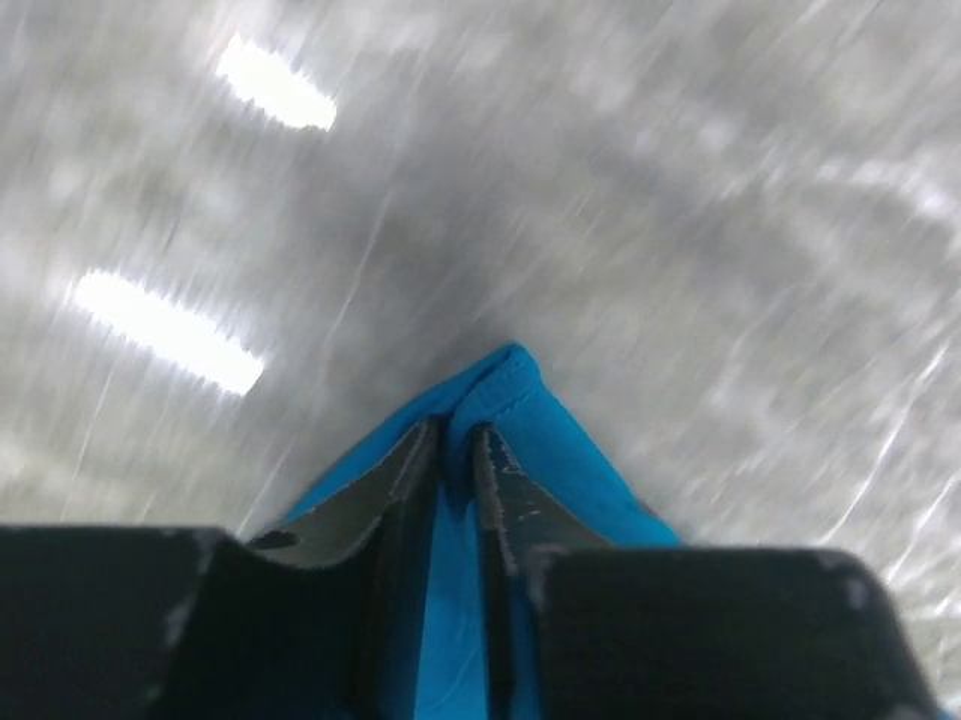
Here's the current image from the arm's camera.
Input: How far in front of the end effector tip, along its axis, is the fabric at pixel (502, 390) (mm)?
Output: 8
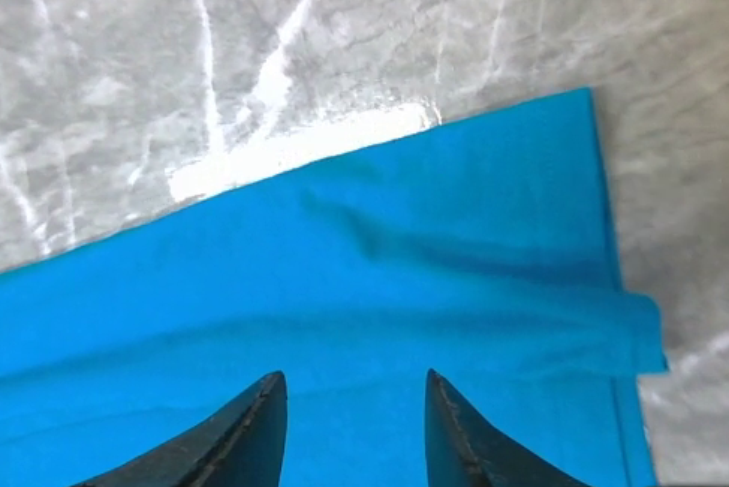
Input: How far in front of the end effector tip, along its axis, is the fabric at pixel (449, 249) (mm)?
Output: 72
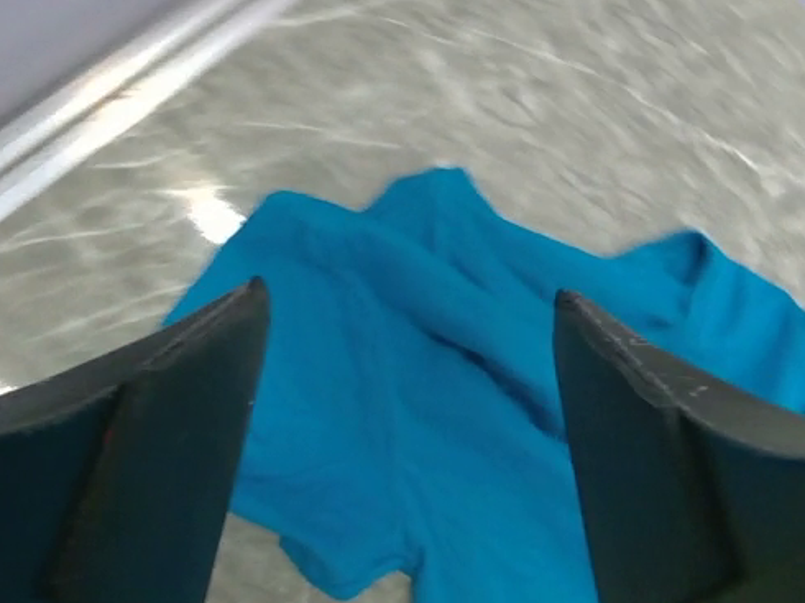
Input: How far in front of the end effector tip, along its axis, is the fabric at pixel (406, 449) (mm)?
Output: 48
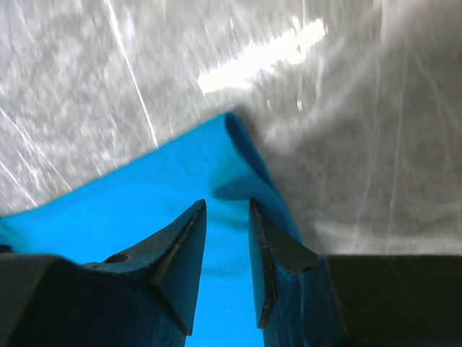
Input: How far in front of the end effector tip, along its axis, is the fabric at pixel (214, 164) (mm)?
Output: 18
